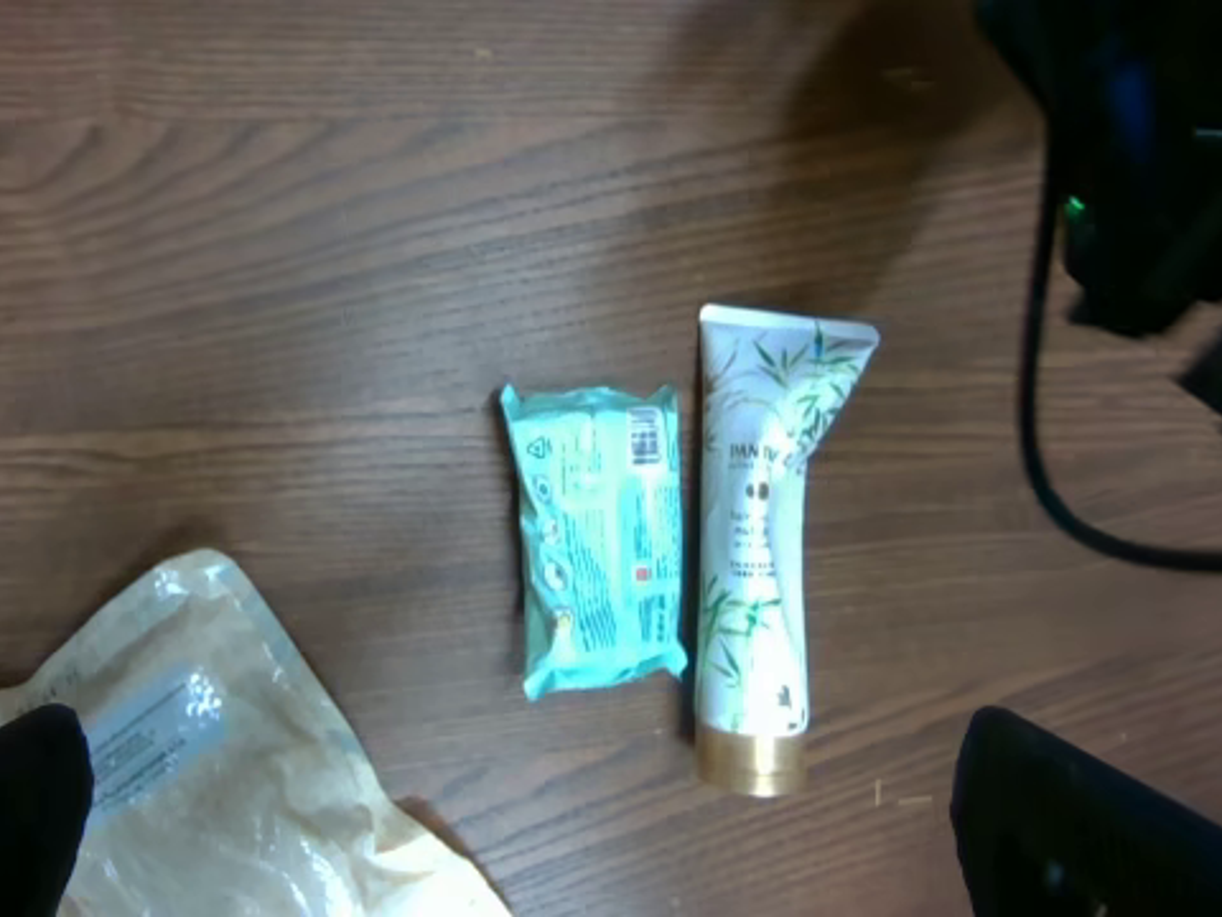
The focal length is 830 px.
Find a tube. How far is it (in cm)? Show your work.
Location: (785, 360)
Edge pixels: (733, 790), (790, 317)
Span in the image = √((790 − 733)² + (790 − 317)²) = 476 px
Physical span ≈ 20.8 cm
Depth = focal length × physical span ÷ span in the image = 830 × 20.8 ÷ 476 = 36.3 cm
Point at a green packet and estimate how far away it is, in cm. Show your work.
Location: (591, 434)
Edge pixels: (587, 391), (613, 683)
Span in the image = √((613 − 587)² + (683 − 391)²) = 293 px
Physical span ≈ 12.4 cm
Depth = focal length × physical span ÷ span in the image = 830 × 12.4 ÷ 293 = 35.1 cm
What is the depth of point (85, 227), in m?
0.327
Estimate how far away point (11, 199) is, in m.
0.321
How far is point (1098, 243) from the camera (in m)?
0.227
